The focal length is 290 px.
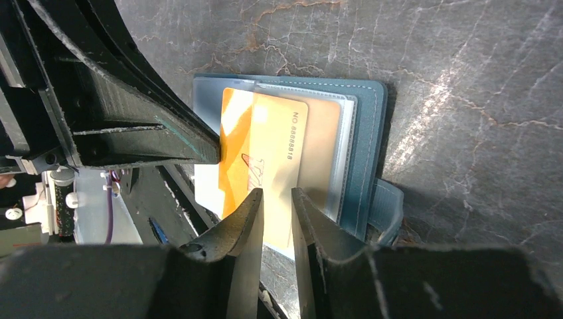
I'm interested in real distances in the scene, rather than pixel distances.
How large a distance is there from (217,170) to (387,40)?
12.0cm

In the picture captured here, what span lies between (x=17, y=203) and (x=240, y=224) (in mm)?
1436

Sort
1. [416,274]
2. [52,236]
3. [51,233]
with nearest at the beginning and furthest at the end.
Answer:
[416,274]
[51,233]
[52,236]

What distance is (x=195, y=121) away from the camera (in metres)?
0.168

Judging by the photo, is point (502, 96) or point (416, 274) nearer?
point (416, 274)

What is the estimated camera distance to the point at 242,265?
68mm

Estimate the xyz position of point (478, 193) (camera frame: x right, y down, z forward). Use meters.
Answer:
(0.070, 0.012, 0.100)

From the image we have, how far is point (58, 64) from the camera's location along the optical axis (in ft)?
0.471

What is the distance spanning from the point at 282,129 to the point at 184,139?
2.32 inches

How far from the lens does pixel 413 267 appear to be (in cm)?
3.2

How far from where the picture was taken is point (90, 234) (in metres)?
0.635

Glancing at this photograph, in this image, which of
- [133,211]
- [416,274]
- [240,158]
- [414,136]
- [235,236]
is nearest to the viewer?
[416,274]

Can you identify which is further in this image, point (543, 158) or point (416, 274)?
point (543, 158)

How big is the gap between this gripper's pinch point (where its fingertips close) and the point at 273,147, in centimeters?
2.5

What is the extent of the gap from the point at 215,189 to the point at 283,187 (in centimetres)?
5.4

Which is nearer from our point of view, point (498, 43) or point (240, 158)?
point (498, 43)

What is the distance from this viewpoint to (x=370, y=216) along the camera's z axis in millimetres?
129

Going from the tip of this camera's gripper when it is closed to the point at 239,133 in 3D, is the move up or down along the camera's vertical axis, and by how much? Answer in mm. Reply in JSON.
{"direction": "up", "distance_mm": 33}

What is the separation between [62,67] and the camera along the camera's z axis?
0.146m

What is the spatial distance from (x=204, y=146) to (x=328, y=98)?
7.7 centimetres

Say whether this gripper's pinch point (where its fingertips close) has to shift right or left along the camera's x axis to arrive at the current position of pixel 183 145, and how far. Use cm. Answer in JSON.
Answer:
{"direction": "left", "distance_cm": 5.5}

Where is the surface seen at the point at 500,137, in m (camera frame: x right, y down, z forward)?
(0.073, -0.008, 0.094)

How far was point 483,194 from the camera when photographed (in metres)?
0.099

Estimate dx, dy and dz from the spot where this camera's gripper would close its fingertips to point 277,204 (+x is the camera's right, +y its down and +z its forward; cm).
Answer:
(0.0, 0.7, 1.1)

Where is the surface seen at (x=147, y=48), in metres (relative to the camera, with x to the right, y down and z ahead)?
(-0.144, -0.121, 0.308)

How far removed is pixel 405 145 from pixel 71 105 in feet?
0.555

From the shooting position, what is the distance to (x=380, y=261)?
3.2 cm
